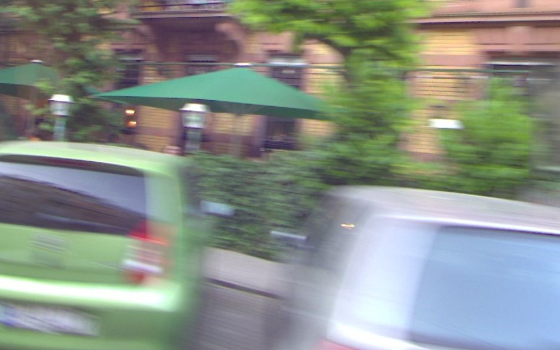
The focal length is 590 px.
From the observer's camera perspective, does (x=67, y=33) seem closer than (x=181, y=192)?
No

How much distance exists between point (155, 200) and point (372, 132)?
491 cm

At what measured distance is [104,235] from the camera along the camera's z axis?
11.0ft

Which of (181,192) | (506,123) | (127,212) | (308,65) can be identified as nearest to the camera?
(127,212)

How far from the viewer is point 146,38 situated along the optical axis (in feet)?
47.0

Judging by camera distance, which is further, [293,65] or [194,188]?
[293,65]

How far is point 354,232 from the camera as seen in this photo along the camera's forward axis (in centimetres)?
265

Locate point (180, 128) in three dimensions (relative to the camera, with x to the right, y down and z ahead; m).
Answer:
(-2.51, -1.13, 14.74)

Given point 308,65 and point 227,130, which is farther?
point 227,130

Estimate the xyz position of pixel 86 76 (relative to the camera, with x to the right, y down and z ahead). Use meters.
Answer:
(-3.97, -1.94, 11.89)

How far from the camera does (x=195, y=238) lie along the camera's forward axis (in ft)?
13.4

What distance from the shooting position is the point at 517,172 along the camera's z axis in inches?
267

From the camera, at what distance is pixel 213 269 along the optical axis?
715cm

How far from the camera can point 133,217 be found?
3395 millimetres

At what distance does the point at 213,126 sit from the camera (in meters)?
14.1

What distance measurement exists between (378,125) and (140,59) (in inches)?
354

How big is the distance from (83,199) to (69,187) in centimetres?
12

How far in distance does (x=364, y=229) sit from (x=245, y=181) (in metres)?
6.46

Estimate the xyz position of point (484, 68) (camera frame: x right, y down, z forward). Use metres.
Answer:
(3.85, -1.93, 11.39)

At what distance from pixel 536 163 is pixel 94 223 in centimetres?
553

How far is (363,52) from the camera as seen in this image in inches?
307

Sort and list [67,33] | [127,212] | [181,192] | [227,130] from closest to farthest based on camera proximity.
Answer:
1. [127,212]
2. [181,192]
3. [67,33]
4. [227,130]

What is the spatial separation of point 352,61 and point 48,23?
246 inches
